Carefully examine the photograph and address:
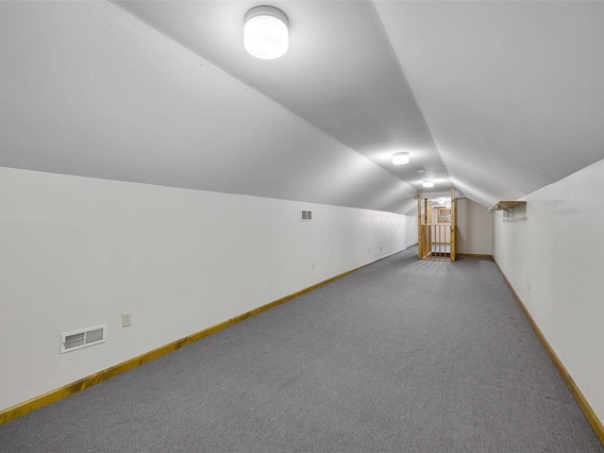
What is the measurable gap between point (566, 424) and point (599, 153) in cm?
157

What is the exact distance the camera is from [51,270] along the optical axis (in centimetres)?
200

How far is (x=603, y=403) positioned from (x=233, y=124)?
2978 millimetres

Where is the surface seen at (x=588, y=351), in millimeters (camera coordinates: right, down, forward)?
(1745, 762, 1788)

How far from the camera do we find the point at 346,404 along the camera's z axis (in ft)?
6.35

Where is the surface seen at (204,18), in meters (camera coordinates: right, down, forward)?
(-0.48, -1.03, 1.43)

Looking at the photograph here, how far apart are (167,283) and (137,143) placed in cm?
133

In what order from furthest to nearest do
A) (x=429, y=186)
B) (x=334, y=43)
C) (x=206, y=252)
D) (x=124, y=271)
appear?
(x=429, y=186) → (x=206, y=252) → (x=124, y=271) → (x=334, y=43)

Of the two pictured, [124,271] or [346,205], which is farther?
[346,205]

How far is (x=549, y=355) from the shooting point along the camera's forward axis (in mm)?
2561

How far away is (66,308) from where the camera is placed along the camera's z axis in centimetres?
207

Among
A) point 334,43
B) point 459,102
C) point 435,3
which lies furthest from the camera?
point 459,102

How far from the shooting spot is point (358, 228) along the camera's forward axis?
23.4 feet

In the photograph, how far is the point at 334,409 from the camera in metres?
1.88

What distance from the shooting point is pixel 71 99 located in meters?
1.62

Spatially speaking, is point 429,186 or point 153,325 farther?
point 429,186

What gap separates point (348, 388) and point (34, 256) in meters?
2.35

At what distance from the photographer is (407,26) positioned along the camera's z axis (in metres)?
1.34

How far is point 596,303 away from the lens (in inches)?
66.3

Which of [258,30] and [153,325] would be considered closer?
[258,30]

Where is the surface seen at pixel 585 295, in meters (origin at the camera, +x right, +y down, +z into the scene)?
(1.77, 0.43, 1.83)

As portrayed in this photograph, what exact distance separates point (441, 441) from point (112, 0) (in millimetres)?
2776

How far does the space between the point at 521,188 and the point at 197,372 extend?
13.6ft
